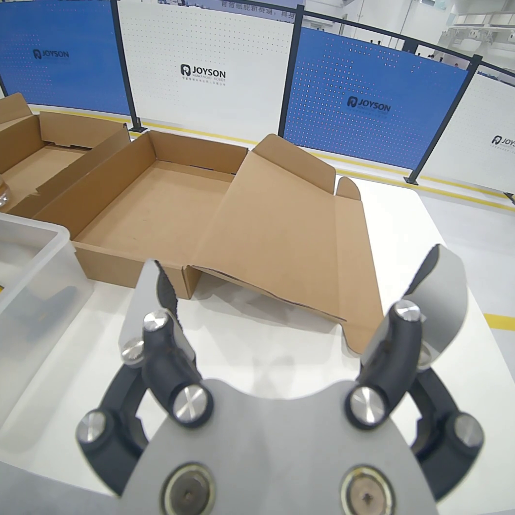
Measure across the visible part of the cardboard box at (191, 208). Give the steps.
True size ≈ 48.1 cm
Edge pixels: (81, 178), (371, 259)
Size in the image = √((371 − 81)² + (259 − 178)²) = 301 px
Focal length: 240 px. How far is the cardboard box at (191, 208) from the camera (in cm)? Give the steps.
Distance from the camera = focal length × true size / size in the image = 240 × 48.1 / 301 = 38.4 cm
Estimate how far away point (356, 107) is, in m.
2.116
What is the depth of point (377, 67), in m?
1.872
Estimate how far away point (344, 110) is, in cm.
214.4
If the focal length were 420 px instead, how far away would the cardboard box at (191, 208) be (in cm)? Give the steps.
Distance from the camera = focal length × true size / size in the image = 420 × 48.1 / 301 = 67.1 cm
